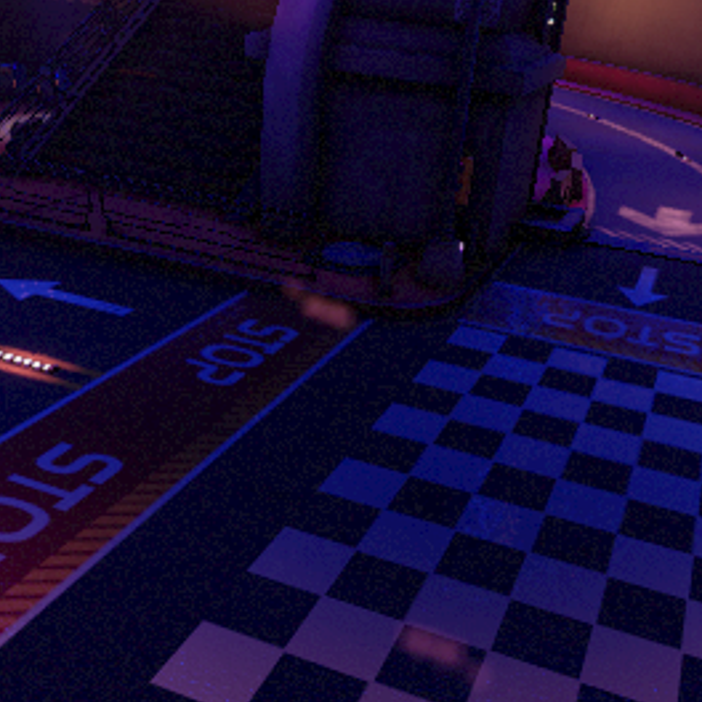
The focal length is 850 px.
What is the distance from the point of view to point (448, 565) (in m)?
9.41

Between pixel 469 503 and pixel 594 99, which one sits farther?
pixel 594 99

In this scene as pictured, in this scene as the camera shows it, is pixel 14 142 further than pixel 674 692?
Yes

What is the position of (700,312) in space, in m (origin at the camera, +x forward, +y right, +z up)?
(17.80, 7.31, 0.72)

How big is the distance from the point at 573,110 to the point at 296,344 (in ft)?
106

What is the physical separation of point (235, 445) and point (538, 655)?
16.7 feet

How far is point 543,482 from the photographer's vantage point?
36.7 ft

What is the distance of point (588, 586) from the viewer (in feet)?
30.3

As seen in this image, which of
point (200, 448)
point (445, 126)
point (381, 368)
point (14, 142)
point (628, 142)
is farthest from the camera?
point (628, 142)

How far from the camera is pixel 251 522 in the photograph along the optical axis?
9900 millimetres

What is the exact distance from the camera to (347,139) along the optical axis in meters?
19.3

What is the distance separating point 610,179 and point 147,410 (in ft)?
70.2

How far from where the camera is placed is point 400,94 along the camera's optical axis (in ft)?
60.5

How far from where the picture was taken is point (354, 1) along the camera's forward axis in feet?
61.1

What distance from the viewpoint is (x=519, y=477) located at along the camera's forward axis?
11.3 meters

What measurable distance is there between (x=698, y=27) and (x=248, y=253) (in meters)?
35.6

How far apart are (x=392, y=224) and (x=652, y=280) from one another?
6051mm

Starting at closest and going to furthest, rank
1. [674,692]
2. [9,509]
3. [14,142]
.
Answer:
[674,692] → [9,509] → [14,142]

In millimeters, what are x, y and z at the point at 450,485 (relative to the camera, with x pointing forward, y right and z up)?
(10964, 1313, -1794)

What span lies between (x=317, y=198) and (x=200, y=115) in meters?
5.19

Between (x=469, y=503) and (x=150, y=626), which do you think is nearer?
(x=150, y=626)

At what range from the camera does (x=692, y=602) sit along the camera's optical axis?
9.10 m

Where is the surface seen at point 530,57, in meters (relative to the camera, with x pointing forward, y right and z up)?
(18.64, 3.79, 6.03)
